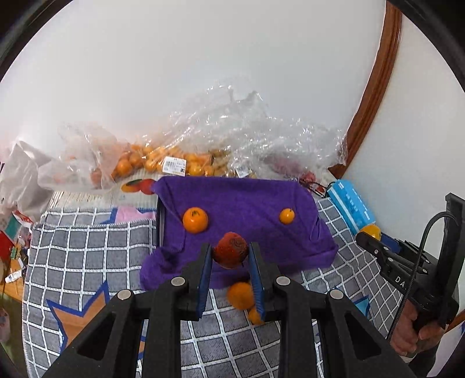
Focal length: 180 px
To grasp the dark red fruit near column 231, row 253, the gripper must open about 22 millimeters.
The z-distance from the camera to the dark red fruit near column 231, row 253 is 111 millimeters.
